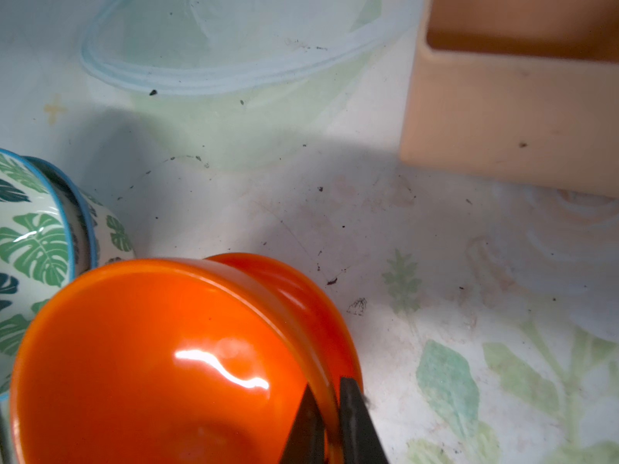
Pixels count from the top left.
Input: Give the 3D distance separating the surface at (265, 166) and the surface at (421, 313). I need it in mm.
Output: approx. 134 mm
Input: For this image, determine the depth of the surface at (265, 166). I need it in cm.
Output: approx. 18.3 cm
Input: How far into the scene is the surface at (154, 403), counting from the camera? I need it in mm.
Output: approx. 112 mm
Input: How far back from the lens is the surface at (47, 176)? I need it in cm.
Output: approx. 14.2 cm
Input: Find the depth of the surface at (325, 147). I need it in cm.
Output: approx. 17.3 cm
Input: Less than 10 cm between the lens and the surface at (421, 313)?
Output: no
